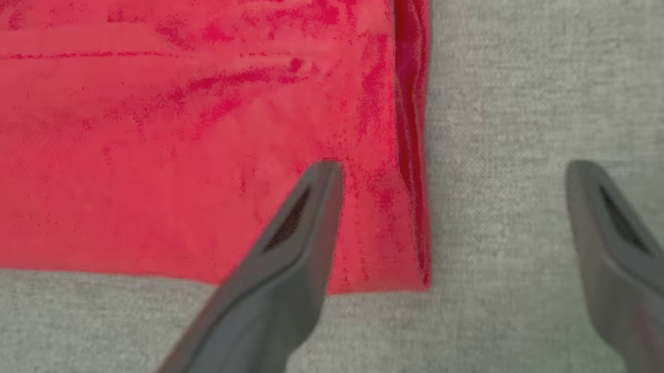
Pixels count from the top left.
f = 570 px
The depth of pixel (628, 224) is 0.08 m.
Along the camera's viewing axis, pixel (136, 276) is 0.17 m out.
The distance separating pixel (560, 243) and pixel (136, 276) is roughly 0.12 m.
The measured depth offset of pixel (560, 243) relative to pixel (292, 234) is 0.04 m.
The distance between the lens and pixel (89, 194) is 0.17 m.
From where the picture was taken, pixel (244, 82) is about 0.15 m away.
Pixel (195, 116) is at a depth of 0.16 m.
